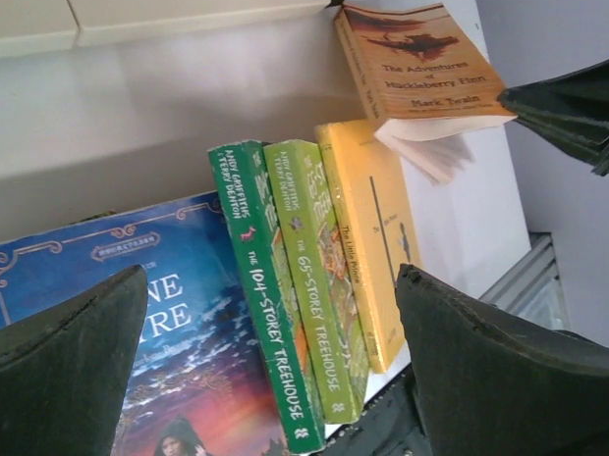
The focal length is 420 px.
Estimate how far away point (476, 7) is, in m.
0.633
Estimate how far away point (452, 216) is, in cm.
52.8
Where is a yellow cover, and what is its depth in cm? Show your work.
Pixel: (363, 171)
Edge pixels: (352, 121), (404, 342)
Size in the image = √((404 − 352)² + (342 − 121)²) = 227 px
Actual size ≈ 21.4 cm
Depth = focal length × actual size / size in the image = 420 × 21.4 / 227 = 39.6 cm
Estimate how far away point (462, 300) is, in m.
0.105
